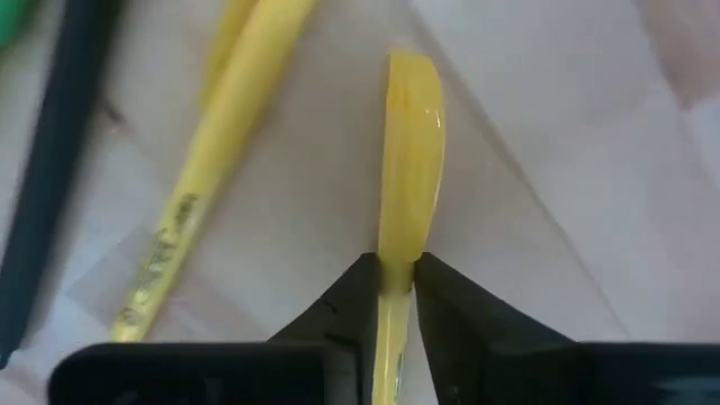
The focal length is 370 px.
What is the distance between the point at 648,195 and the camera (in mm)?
107

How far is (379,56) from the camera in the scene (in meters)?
0.092

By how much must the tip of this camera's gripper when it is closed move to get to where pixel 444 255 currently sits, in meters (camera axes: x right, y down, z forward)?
(0.015, -0.003, 0.003)

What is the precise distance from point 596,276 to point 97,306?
6.27 inches

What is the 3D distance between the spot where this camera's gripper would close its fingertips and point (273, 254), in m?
0.037

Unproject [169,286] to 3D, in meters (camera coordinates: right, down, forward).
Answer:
(-0.058, 0.024, 0.109)

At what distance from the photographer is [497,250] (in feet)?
0.367

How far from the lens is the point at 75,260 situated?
0.357 ft

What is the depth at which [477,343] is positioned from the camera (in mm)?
61

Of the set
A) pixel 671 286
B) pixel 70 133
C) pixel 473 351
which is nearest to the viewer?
pixel 473 351

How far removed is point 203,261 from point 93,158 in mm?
41

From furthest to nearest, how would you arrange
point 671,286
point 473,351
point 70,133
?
point 671,286 → point 70,133 → point 473,351

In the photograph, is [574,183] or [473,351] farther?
[574,183]

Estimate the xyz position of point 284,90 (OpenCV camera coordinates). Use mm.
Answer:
(-20, -30, 94)

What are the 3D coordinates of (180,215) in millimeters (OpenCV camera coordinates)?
(-48, 2, 97)

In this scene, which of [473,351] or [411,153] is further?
[411,153]

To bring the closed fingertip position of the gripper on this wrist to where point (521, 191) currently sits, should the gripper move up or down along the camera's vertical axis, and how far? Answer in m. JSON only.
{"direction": "up", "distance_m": 0.023}

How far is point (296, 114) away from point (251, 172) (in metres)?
0.021

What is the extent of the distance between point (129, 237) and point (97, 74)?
46 millimetres

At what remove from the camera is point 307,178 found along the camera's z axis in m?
0.102

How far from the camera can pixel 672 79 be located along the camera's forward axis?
96mm

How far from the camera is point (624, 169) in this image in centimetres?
10.4

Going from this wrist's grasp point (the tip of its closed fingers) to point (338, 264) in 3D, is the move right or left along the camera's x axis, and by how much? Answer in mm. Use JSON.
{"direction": "left", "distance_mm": 18}

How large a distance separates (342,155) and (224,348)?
0.071 m

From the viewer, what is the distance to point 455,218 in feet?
0.354

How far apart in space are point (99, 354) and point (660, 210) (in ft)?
0.453

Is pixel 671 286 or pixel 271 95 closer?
pixel 271 95
